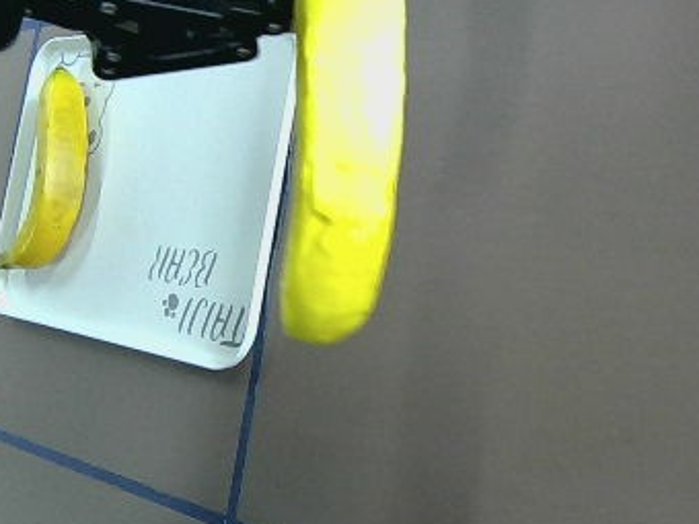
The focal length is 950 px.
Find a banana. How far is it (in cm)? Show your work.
Pixel: (60, 107)
Opposite edges: (30, 268), (77, 83)
Size in pixels = √((77 - 30)² + (268 - 83)²) = 191 px
Actual size ≈ 17.2 cm
Depth = focal length · actual size / size in pixels = 950 · 17.2 / 191 = 85.5 cm
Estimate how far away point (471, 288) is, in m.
0.58
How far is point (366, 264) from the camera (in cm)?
30.9
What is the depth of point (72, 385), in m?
0.82
